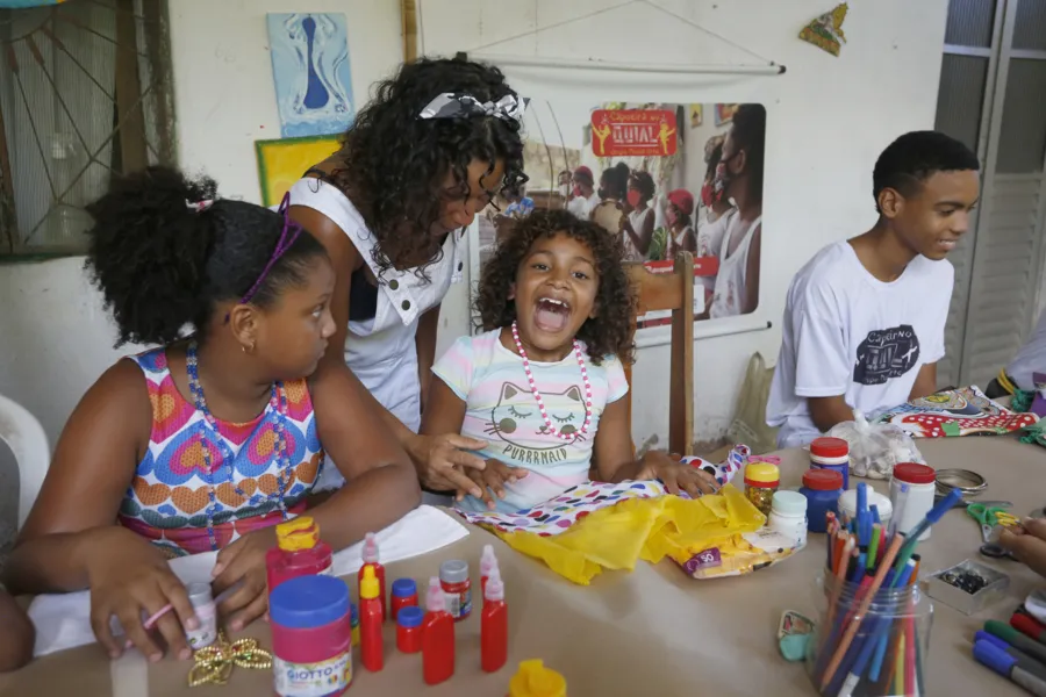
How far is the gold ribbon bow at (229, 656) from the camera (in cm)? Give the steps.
Edges: (187, 680), (271, 655)
Physical size across the line of sight ≈ 10.1 cm
Size in the image = √((271 - 187)² + (680 - 655)²) = 88 px
Focal length ≈ 760 px
Distance = focal length × physical size / size in the image = 760 × 10.1 / 88 = 87.2 cm
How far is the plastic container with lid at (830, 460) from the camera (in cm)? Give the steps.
Edges: (842, 439), (843, 489)
Physical size across the line of sight ≈ 9.1 cm
Size in the image = √((843 - 842)² + (489 - 439)²) = 50 px
Distance = focal length × physical size / size in the image = 760 × 9.1 / 50 = 138.3 cm
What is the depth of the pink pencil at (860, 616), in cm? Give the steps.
Edges: (900, 536), (820, 688)
Physical size across the line of sight ≈ 18.8 cm
Size in the image = √((900 - 820)² + (688 - 536)²) = 172 px
Distance = focal length × physical size / size in the image = 760 × 18.8 / 172 = 83.1 cm
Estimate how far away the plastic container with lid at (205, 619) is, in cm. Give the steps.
Edges: (200, 581), (200, 649)
Physical size across the line of sight ≈ 8.0 cm
Size in the image = 649 - 581 = 68 px
Distance = focal length × physical size / size in the image = 760 × 8.0 / 68 = 89.4 cm
